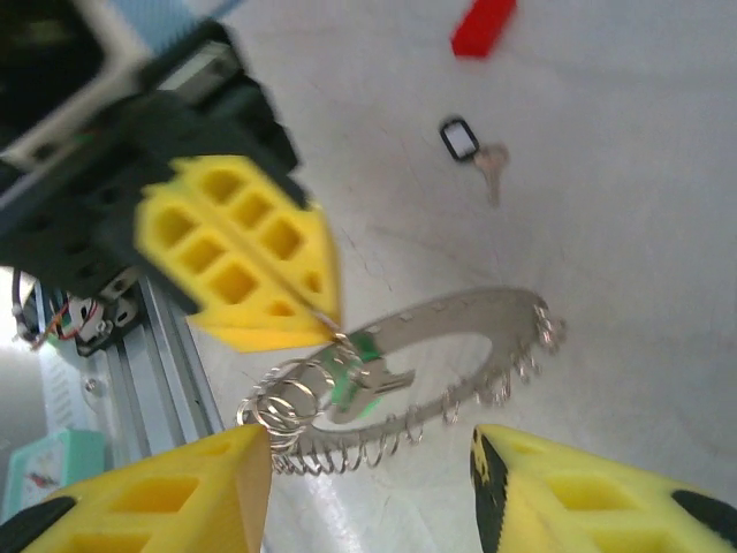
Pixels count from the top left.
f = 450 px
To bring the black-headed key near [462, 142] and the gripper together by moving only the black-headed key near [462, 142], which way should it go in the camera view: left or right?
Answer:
Left.
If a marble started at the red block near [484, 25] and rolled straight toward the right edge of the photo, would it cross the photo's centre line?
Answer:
No.
